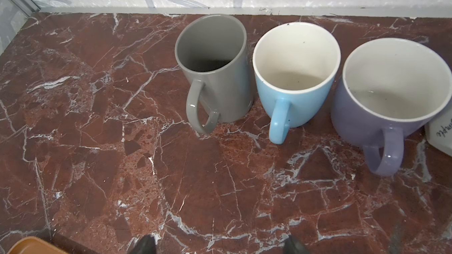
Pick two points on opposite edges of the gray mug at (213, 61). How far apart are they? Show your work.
Actual span: about 13.1 cm
Opposite edges: (205, 16), (225, 122)
Span in pixels = sqrt((225 - 205)^2 + (122 - 16)^2) = 108 px
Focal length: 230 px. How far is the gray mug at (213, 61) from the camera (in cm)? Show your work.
Depth = focal length * actual span / span in pixels = 230 * 13.1 / 108 = 27.9 cm
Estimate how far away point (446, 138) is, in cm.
22.0
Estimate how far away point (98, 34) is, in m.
0.492
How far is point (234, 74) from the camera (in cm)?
23.8
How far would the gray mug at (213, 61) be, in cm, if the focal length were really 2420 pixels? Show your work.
Depth = focal length * actual span / span in pixels = 2420 * 13.1 / 108 = 293.5 cm
